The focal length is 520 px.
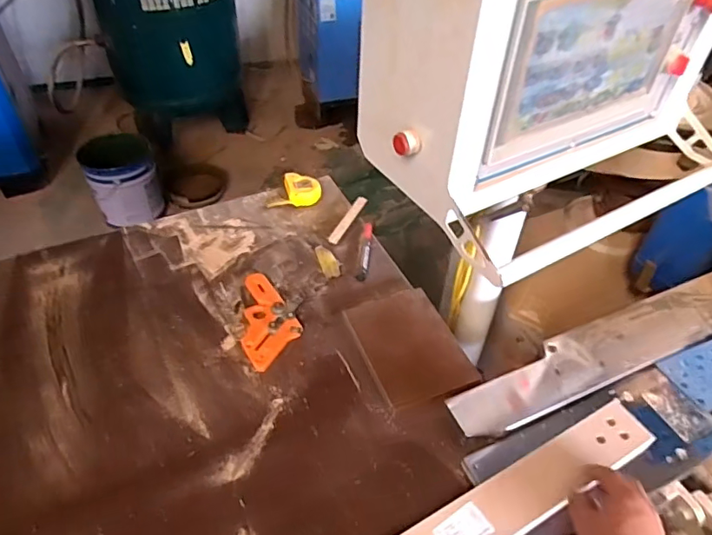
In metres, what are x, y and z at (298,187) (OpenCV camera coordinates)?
(-0.114, -0.158, 1.023)

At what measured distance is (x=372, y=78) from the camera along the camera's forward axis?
598 millimetres

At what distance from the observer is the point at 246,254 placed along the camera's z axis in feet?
3.049

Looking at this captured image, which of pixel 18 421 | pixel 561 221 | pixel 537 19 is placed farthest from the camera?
pixel 561 221

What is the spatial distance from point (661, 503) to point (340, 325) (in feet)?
1.628

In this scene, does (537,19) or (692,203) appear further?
(692,203)

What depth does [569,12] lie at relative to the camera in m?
0.490

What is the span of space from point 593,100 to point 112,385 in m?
0.728

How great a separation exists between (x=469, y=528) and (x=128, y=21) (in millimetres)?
2374

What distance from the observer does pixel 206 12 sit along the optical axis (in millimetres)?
2289

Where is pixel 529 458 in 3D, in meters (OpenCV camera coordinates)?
(0.215, 0.236, 0.644)

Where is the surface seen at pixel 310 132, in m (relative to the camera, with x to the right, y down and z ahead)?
(-0.250, -0.739, 2.843)

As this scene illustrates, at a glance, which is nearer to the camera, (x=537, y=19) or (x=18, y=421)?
(x=537, y=19)

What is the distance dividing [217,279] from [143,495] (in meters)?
0.367

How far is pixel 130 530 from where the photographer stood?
1.946ft

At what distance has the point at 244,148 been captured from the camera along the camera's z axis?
2.513m

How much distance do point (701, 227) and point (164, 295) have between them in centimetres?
100.9

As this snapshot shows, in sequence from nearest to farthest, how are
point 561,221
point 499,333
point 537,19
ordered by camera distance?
point 537,19 < point 499,333 < point 561,221

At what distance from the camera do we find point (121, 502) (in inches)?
24.15

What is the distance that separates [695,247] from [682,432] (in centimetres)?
49.1

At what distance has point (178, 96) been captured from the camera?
7.907 feet

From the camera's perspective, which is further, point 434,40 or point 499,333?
point 499,333

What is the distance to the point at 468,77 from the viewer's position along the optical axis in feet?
1.543
